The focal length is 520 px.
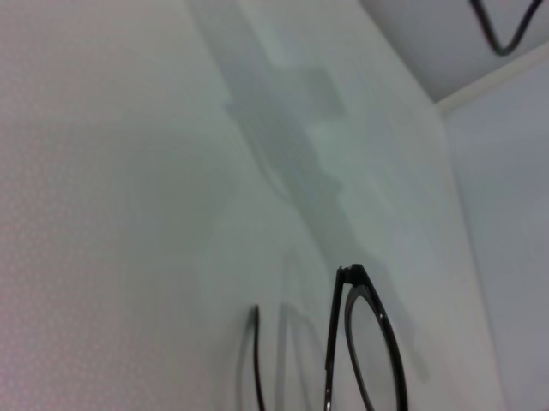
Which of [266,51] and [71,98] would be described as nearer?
[71,98]

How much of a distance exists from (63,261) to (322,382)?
0.133 metres

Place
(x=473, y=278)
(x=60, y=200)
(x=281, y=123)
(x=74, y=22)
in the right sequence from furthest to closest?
(x=473, y=278) > (x=281, y=123) > (x=74, y=22) > (x=60, y=200)

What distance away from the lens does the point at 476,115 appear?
56.2 centimetres

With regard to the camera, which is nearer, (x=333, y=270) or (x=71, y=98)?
(x=71, y=98)

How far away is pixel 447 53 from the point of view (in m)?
0.555

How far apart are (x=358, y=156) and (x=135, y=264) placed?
23.3cm

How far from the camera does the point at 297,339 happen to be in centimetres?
23.4

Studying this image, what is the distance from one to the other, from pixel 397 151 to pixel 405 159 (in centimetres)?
1.3

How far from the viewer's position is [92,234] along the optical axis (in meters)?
0.168

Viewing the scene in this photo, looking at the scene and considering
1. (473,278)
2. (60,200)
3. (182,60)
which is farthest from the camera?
(473,278)

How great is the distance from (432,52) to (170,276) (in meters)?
0.460

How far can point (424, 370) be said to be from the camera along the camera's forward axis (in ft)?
1.076

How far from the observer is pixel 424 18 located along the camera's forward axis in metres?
0.526

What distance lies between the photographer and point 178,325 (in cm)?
18.2

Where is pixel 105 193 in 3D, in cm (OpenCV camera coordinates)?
(-6.0, -0.5, 17.8)

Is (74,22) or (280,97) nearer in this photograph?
(74,22)

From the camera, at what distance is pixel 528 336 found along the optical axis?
0.425 meters

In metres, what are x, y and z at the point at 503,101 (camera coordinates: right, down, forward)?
(0.232, -0.110, 0.545)

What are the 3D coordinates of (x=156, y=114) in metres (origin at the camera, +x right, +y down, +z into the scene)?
(-0.051, -0.038, 0.215)

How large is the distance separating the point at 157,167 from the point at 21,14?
0.069m

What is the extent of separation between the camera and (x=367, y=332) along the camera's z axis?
0.943 ft

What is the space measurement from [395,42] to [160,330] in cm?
46.2
